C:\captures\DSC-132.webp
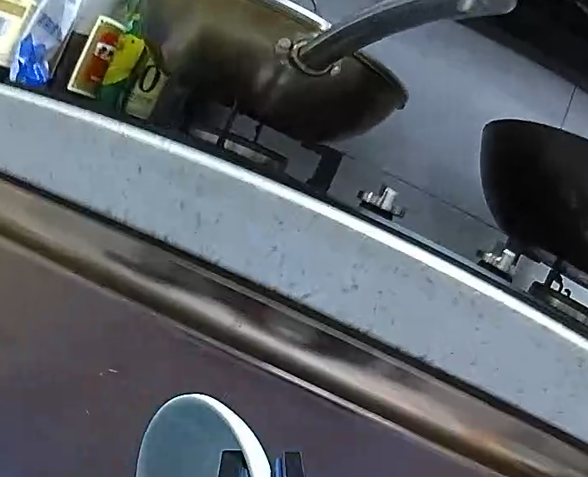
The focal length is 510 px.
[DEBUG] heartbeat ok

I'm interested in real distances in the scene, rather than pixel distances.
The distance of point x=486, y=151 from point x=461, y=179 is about 25 cm.
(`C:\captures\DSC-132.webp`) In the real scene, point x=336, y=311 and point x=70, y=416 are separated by 16 cm, point to point.
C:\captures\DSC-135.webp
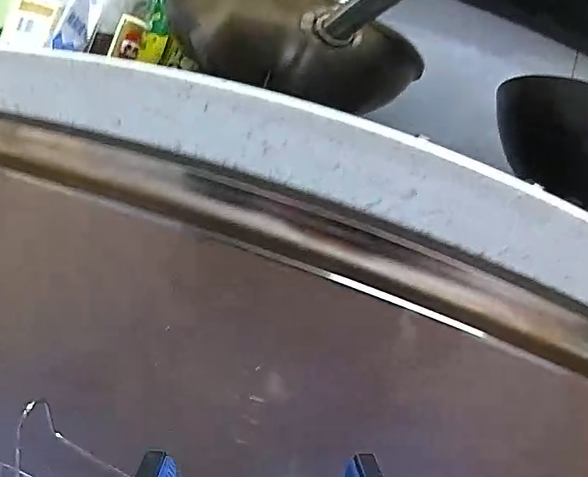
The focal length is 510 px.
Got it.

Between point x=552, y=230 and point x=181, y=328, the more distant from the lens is point x=181, y=328.
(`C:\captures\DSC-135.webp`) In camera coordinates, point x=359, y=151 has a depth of 25 cm.
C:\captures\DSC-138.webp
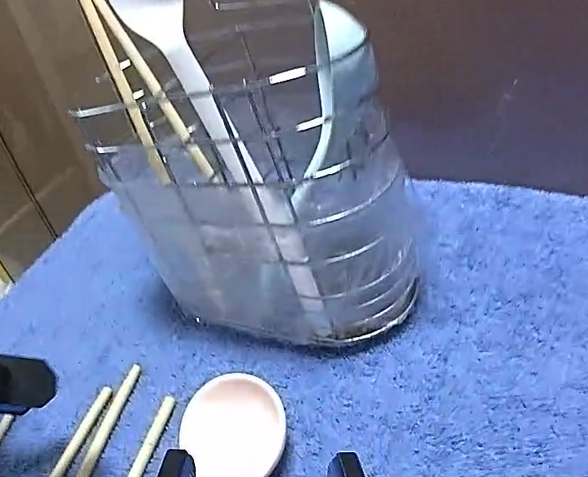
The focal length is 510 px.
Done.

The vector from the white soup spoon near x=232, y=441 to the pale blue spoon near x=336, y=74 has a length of 15 cm.
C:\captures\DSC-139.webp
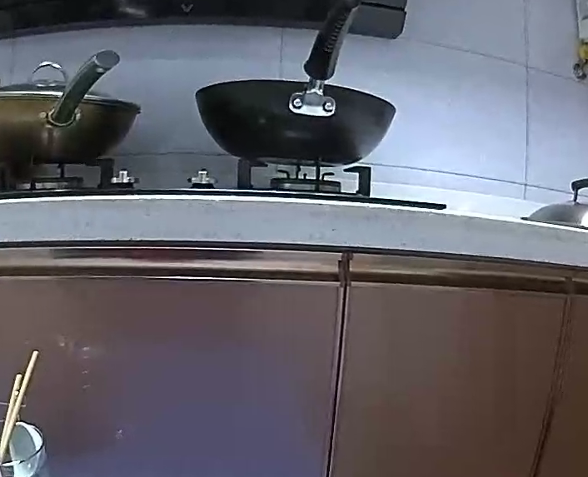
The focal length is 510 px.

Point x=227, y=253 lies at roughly 50 cm from the camera.
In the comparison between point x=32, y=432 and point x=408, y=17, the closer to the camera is point x=32, y=432.
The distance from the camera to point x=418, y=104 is 109 cm.
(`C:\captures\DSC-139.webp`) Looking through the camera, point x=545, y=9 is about 111 cm away.
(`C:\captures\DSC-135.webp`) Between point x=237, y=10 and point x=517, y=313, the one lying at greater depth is point x=237, y=10.
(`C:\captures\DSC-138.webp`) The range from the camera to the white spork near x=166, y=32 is 19 cm.
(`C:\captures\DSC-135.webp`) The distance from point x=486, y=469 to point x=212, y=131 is 24 cm.
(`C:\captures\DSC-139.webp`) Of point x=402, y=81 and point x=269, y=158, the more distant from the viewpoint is point x=402, y=81.
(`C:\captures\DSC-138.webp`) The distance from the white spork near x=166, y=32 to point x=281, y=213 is 9 cm.
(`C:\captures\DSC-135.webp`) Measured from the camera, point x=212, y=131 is 26 cm away.
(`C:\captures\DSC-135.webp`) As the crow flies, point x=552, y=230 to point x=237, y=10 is 38 cm.
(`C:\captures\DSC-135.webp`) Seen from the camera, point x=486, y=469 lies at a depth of 26 cm.
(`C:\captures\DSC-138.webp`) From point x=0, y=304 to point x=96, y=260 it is 9 cm.
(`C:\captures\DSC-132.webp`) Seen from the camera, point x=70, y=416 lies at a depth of 26 cm.
